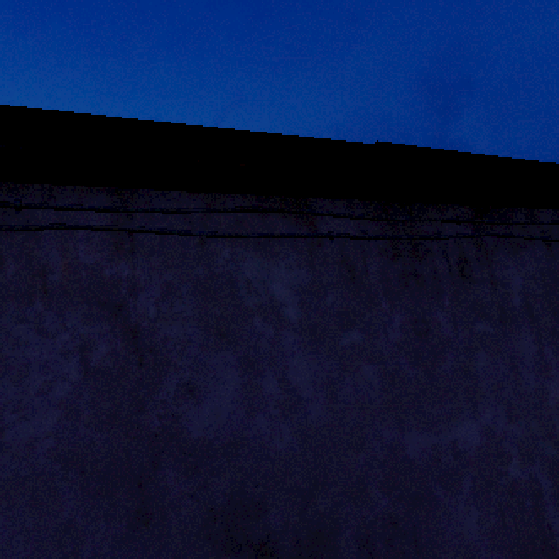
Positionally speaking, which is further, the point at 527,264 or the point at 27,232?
the point at 527,264

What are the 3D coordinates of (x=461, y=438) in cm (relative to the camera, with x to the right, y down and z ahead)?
(86, 74, 239)

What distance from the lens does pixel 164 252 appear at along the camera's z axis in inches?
88.4

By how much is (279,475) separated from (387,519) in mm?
512

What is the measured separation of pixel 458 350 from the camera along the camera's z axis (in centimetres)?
254

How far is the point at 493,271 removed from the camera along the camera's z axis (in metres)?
2.78

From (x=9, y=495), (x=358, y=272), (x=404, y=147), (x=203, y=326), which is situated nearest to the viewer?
(x=9, y=495)

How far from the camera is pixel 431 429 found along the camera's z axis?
7.72 feet

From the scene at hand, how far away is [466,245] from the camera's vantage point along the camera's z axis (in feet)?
9.09

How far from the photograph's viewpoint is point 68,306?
81.4 inches

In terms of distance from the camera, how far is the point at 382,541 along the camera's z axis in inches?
83.4

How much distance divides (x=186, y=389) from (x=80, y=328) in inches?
17.1

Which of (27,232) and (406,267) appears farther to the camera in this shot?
(406,267)

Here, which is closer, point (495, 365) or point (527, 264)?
point (495, 365)

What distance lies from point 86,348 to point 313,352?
87cm

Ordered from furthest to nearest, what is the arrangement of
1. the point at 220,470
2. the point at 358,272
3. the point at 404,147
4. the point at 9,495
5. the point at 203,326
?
the point at 404,147 → the point at 358,272 → the point at 203,326 → the point at 220,470 → the point at 9,495

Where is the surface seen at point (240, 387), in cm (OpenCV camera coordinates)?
(-14, 43, 216)

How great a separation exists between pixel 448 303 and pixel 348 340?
61cm

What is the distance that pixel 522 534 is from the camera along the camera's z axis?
7.62 ft

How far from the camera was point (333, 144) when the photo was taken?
2.59 metres

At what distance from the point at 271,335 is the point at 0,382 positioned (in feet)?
3.15

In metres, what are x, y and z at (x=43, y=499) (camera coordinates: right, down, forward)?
(-0.76, 0.73, 1.84)

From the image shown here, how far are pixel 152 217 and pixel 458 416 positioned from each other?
63.5 inches
